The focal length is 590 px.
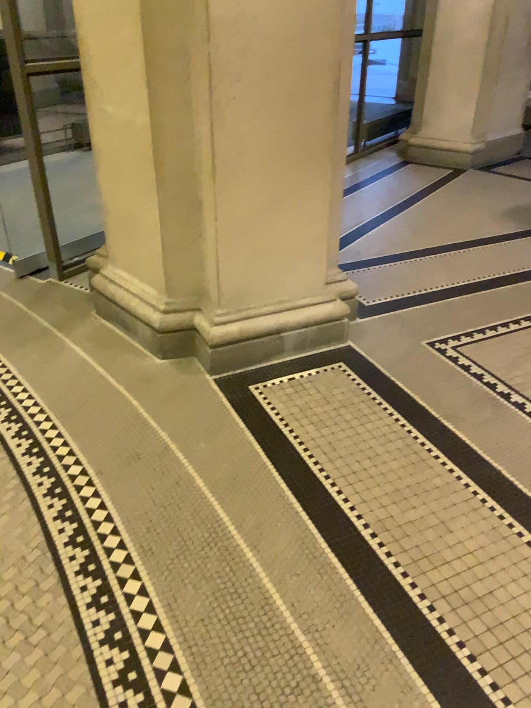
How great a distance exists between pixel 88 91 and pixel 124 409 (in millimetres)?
1437

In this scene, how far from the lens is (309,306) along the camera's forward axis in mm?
2736

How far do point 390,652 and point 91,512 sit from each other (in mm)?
1003

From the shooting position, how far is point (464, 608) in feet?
5.30

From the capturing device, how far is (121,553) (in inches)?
69.4

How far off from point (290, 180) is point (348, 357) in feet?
2.80

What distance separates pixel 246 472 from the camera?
206 cm

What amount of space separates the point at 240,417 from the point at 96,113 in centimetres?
152

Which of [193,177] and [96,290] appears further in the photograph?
[96,290]

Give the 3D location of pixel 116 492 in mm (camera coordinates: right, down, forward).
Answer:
(-501, 493, 1981)

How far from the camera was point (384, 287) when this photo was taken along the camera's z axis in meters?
3.44

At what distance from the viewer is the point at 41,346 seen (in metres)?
2.85

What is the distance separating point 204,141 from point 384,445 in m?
1.37

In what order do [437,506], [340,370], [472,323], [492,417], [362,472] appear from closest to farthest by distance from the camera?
1. [437,506]
2. [362,472]
3. [492,417]
4. [340,370]
5. [472,323]

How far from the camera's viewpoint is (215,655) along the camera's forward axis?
1.48m

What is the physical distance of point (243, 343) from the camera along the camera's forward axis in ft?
8.69

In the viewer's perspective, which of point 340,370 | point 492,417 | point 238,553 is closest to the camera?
point 238,553

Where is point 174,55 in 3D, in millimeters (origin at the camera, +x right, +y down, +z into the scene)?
(-337, -1088, 2191)

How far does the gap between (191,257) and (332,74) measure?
952 mm

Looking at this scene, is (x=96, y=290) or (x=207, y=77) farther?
(x=96, y=290)

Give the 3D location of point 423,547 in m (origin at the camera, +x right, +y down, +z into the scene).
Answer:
(0.48, 0.61, 1.79)

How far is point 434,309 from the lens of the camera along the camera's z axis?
3199 mm
